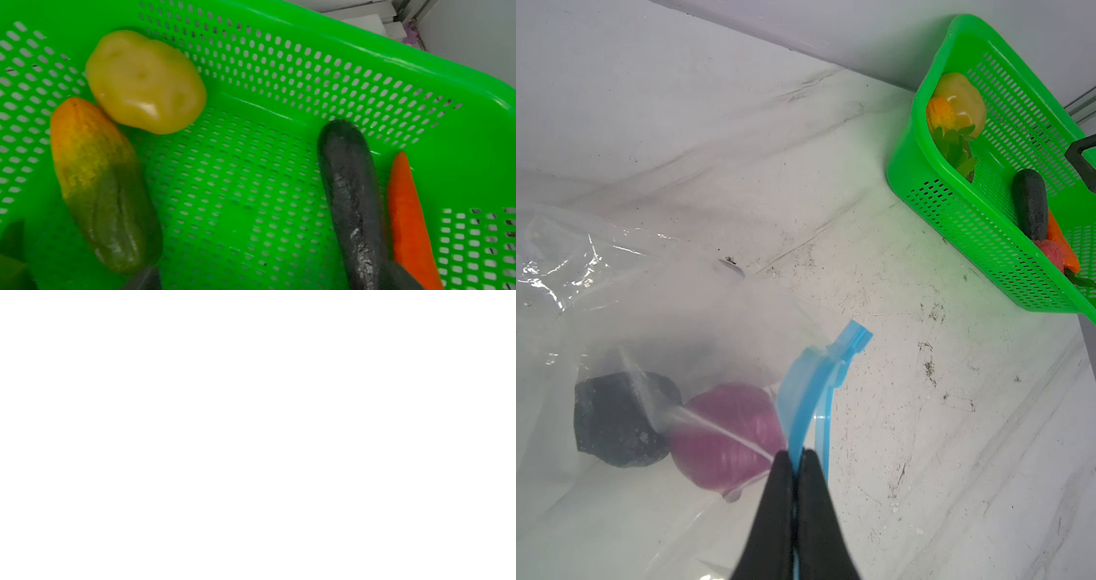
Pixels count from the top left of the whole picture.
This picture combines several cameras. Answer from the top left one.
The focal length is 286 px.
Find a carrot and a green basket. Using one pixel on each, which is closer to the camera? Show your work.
Carrot: pixel (409, 217), depth ~ 21.8 cm
Green basket: pixel (262, 15), depth ~ 19.0 cm
Depths: 19.0 < 21.8
Closer: green basket
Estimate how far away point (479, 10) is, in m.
0.28
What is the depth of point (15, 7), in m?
0.18
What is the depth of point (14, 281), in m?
0.17
